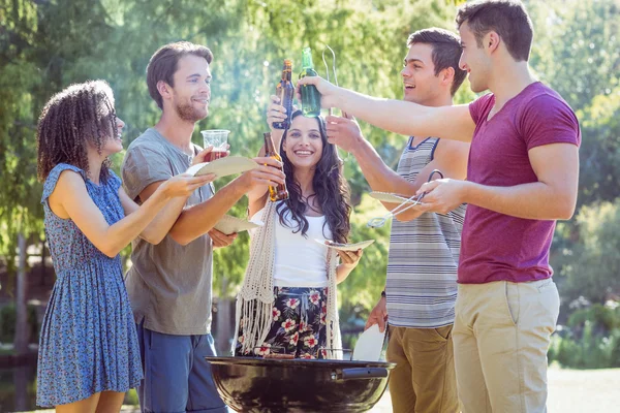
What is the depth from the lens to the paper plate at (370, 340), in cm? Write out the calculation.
Edge pixels: (373, 324), (373, 361)
Real size across the line of sight ~ 14.3 cm
Apparent size = 361 - 324 = 37 px
Focal length ~ 830 px
Depth = focal length * real size / apparent size = 830 * 14.3 / 37 = 320.8 cm
